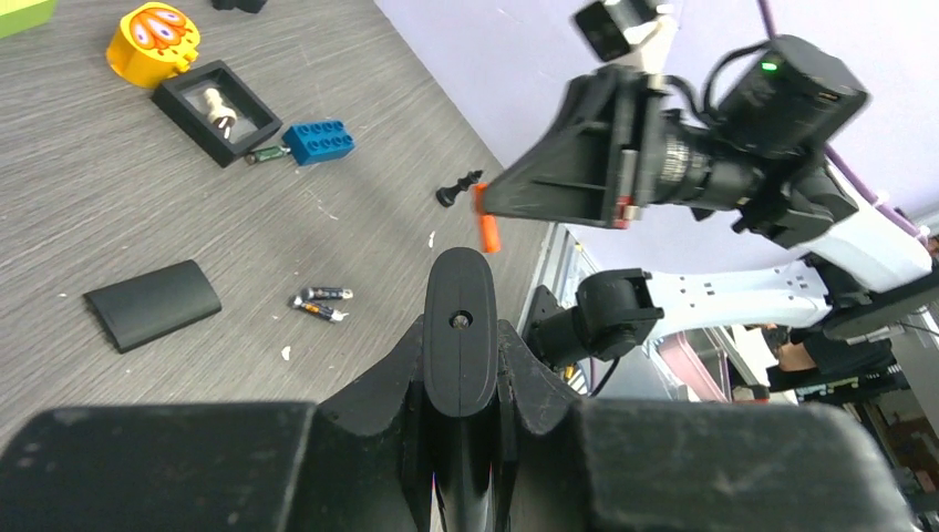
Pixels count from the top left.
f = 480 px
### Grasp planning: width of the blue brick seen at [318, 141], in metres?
For the blue brick seen at [318, 141], the width is 0.037 metres.

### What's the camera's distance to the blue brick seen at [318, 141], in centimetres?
The range from the camera to the blue brick seen at [318, 141] is 43.7 centimetres.

